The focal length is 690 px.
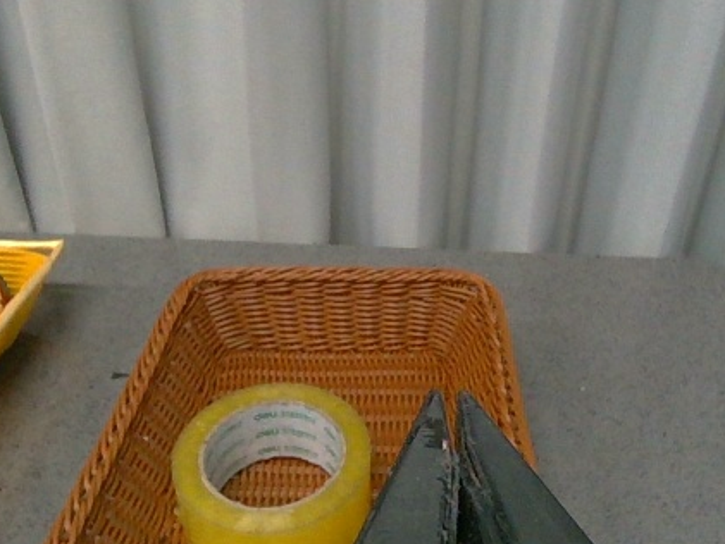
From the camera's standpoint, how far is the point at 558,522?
7.3 centimetres

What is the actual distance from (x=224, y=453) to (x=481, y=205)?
15.95 inches

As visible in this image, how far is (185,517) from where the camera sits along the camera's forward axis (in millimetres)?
363

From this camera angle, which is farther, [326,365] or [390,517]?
[326,365]

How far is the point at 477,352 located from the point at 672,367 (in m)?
0.180

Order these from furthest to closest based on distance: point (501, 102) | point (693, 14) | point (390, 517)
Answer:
1. point (501, 102)
2. point (693, 14)
3. point (390, 517)

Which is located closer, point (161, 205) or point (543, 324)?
point (543, 324)

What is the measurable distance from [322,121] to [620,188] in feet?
0.998

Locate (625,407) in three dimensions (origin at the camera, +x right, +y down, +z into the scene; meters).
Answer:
(0.196, 0.100, 0.507)

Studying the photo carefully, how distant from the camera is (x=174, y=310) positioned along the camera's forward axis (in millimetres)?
500

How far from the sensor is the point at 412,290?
0.532 metres

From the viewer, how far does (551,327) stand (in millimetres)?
595

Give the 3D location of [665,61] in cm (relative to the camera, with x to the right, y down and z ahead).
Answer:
(27.0, -18.8, 59.9)

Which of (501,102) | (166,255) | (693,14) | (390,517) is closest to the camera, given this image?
(390,517)

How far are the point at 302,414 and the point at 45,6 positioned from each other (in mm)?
416

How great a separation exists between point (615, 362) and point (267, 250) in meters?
0.356

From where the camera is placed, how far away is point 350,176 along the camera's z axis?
0.705 m

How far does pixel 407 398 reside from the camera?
500 mm

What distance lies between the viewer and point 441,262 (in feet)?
2.281

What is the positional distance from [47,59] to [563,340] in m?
0.513

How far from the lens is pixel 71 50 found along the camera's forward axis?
0.599 m

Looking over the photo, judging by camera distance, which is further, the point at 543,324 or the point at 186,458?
the point at 543,324

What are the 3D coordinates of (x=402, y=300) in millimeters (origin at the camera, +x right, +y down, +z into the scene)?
(31, 22, 536)
